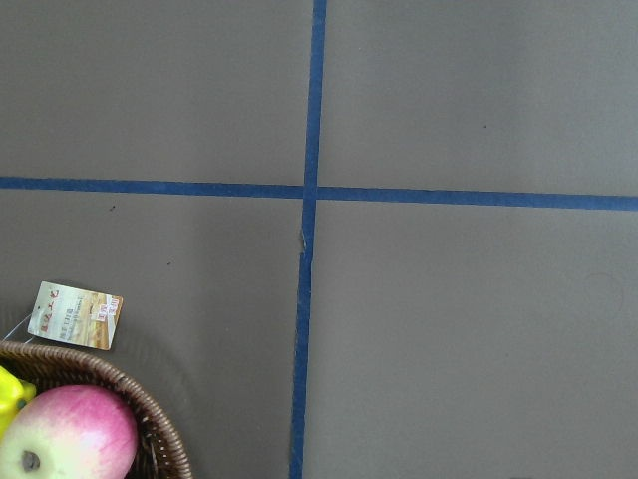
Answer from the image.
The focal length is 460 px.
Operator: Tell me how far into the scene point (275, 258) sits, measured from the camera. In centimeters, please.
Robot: 35.2 cm
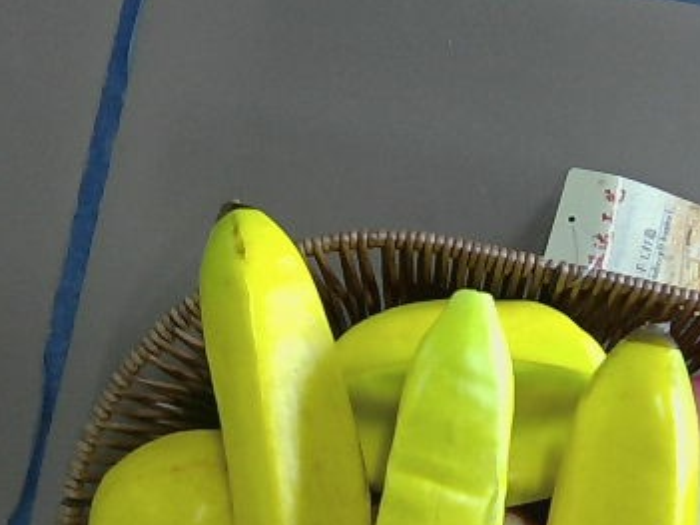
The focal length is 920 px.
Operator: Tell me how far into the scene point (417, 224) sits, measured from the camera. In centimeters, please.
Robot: 36.4 cm
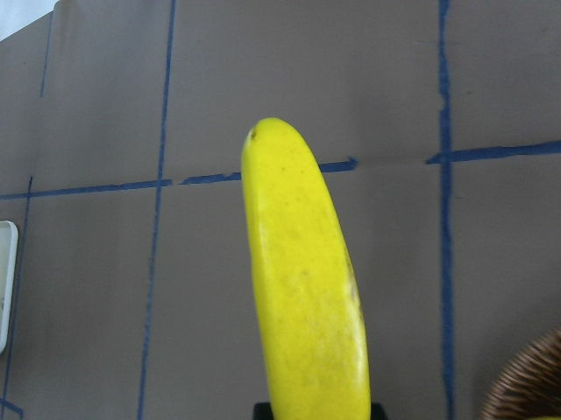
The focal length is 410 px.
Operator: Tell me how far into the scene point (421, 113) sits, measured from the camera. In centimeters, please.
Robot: 38.6 cm
